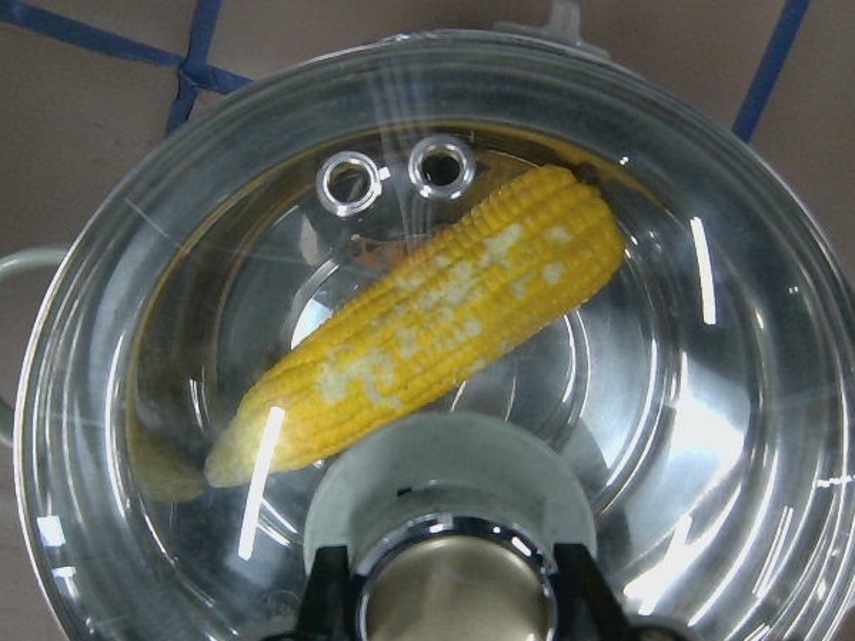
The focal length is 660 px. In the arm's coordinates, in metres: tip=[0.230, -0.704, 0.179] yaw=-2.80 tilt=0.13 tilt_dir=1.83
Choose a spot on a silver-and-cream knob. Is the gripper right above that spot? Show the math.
Silver-and-cream knob: at (456, 607)
Going straight down, the gripper lands at: (451, 586)
Gap right in the image ≈ 0.000 m
Gap up in the image ≈ 0.009 m (measured in the arm's xy plane; from this camera angle, the point appears below the landing spot)
Image right, in the arm's axes = (cos(yaw), sin(yaw)) = (cos(-2.80), sin(-2.80)) = (-0.942, -0.335)
Image up, in the arm's axes = (-sin(yaw), cos(yaw)) = (0.335, -0.942)
Move = gap right × image right + gap up × image up = 0.000 × (-0.942, -0.335) + 0.009 × (0.335, -0.942) = (0.003, -0.008) m
New position = tip + move = (0.230, -0.704) + (0.003, -0.008) = (0.233, -0.712) m
Distance to move = √(0.003² + (-0.008)²) = 0.009 m
Lined up (within 0.02 m)? 0.009 < 0.02, so yes
